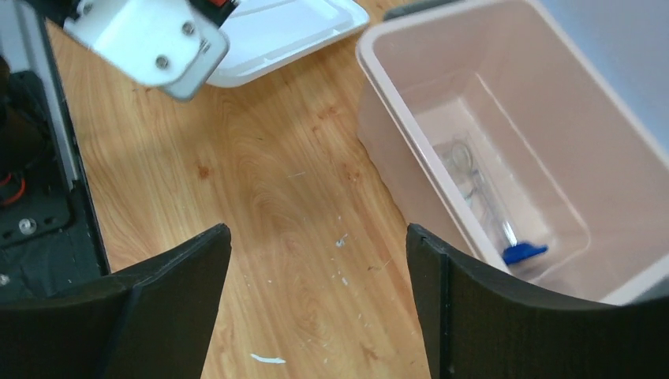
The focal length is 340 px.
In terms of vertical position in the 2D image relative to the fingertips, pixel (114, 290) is further down.
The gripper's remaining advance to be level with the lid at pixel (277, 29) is 32 centimetres.
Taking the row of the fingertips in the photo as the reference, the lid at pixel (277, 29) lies above it.
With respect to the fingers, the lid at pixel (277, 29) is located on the left.
